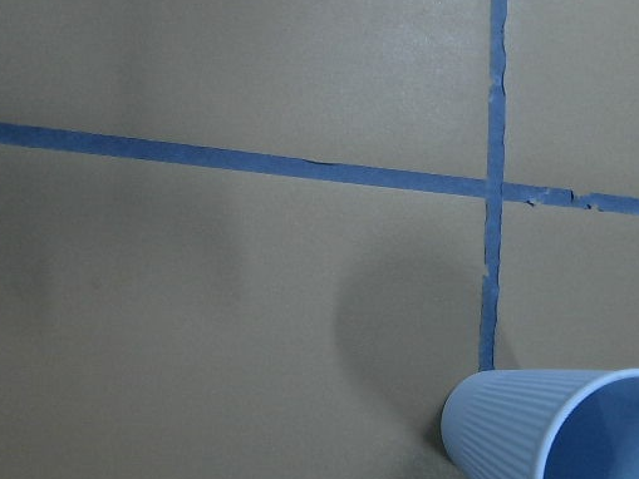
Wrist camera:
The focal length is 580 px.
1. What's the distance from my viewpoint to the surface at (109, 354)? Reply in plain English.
From the viewpoint of this photo, the surface at (109, 354) is 27.3 cm away.
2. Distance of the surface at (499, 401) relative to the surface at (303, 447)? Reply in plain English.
A string stretched from the surface at (303, 447) to the surface at (499, 401) would measure 9.9 cm.
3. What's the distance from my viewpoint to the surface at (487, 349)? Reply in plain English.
The photo places the surface at (487, 349) at a depth of 30.8 cm.
